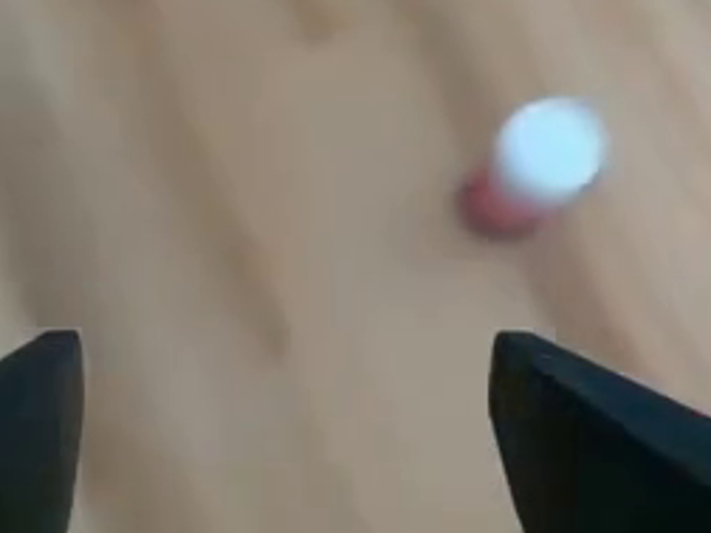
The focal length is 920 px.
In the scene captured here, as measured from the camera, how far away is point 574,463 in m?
0.092

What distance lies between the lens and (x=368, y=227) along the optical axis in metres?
0.429

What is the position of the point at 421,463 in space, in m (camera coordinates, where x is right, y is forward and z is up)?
(0.026, 0.408, -0.084)

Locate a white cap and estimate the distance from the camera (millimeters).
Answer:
[531, 164], 363 millimeters

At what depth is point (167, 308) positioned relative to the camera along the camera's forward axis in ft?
1.338

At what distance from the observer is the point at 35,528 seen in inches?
3.31

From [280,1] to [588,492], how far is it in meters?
0.397

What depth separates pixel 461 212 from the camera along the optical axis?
1.431 ft

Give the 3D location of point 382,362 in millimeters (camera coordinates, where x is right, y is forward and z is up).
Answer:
(10, 415, -42)

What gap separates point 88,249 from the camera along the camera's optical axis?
40.9cm

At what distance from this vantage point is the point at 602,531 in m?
0.088

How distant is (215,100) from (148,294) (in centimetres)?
10.1

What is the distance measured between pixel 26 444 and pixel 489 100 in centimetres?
39.6

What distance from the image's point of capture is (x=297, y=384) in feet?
1.338

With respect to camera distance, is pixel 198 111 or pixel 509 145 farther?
pixel 198 111

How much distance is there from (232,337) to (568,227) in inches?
6.45

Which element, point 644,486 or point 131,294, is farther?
point 131,294
